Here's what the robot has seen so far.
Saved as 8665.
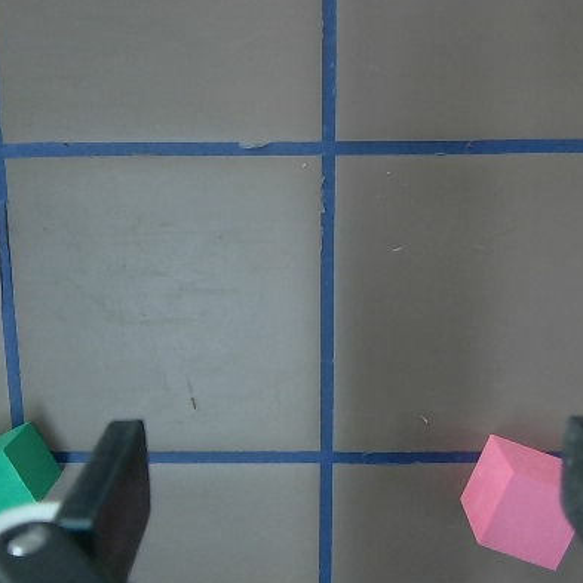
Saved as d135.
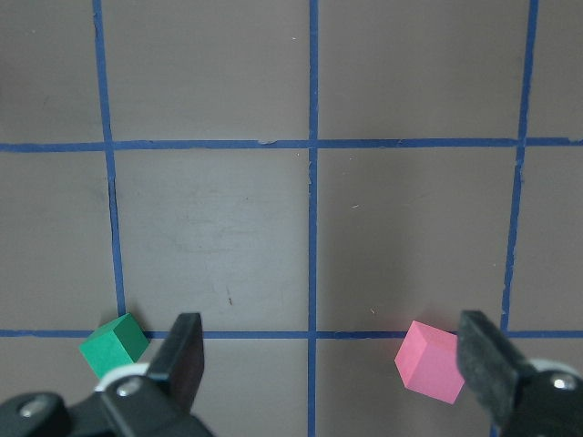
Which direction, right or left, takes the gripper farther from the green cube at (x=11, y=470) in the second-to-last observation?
right
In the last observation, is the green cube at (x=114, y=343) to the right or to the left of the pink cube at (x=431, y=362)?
left
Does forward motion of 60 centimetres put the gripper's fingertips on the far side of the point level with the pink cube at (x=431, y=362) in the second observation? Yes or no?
yes
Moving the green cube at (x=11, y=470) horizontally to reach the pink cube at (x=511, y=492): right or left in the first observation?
right
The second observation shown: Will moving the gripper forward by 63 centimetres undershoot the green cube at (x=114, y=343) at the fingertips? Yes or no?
no
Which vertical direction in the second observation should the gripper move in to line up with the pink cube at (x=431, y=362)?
down
